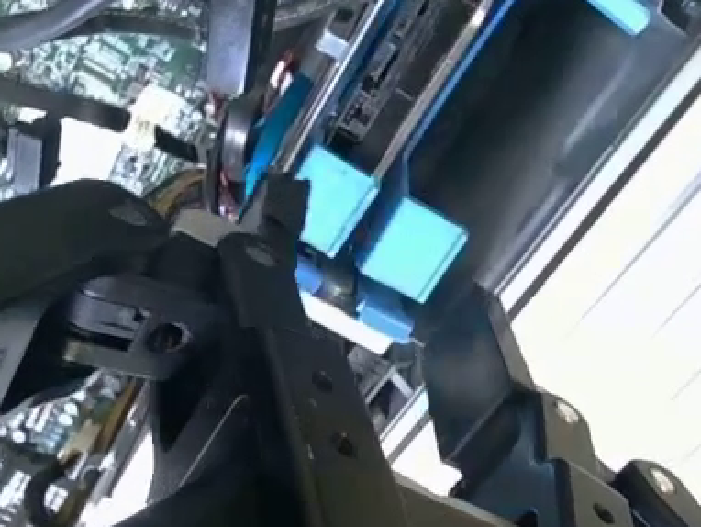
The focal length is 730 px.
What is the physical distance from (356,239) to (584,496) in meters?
0.14

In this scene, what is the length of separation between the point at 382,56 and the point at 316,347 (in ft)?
0.38

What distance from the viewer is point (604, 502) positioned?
9.4 cm

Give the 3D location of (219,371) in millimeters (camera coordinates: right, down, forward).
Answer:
(-18, 15, 100)

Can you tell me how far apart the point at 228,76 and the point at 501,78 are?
20.2 cm

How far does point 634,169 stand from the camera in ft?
0.60

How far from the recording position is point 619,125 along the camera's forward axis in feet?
0.64

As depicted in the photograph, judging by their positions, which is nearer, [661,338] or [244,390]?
[244,390]

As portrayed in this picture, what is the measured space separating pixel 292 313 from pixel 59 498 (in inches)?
13.23

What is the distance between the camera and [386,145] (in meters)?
0.20

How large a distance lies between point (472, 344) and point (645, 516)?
0.152 feet

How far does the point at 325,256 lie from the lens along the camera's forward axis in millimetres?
212

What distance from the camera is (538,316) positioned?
1.298ft

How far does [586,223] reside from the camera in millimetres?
189

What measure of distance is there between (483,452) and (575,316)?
11.38 inches

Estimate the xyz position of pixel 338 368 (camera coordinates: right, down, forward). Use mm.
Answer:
(-1, 13, 92)

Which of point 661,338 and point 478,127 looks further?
point 661,338

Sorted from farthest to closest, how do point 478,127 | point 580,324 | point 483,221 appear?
point 580,324, point 478,127, point 483,221

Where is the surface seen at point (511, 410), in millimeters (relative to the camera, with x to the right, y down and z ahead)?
(27, 25, 122)

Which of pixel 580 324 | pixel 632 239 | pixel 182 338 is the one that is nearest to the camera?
pixel 182 338

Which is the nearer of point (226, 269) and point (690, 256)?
point (226, 269)

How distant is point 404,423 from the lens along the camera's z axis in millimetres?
221

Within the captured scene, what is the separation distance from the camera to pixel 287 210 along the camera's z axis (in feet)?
0.43
